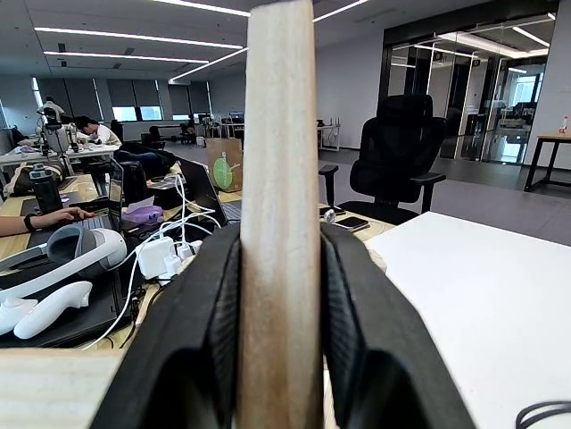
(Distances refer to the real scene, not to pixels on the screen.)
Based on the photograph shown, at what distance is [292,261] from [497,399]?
46.8cm

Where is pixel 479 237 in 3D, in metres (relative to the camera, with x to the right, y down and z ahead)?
(0.591, 0.049, 0.818)

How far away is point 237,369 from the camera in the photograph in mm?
68

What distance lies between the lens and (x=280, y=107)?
0.085 m

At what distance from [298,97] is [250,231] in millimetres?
45

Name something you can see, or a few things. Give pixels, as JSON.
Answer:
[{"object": "round green emblem", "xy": [223, 170]}, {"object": "brown paper bag", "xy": [225, 148]}]

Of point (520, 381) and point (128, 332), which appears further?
point (128, 332)

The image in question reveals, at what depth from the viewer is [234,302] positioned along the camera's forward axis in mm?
68

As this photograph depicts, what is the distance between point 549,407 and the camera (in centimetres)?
34.7

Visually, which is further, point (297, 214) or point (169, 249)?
point (169, 249)

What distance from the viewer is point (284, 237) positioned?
7.4cm

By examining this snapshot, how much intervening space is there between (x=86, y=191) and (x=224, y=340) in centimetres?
184.3

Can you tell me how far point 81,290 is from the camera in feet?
1.711

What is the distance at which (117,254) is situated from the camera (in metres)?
0.631

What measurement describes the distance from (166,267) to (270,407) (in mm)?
604

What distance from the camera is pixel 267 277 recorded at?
7.2 cm

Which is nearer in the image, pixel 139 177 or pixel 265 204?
pixel 265 204

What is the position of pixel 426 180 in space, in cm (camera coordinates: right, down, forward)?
(73.8, -21.2, 140.2)
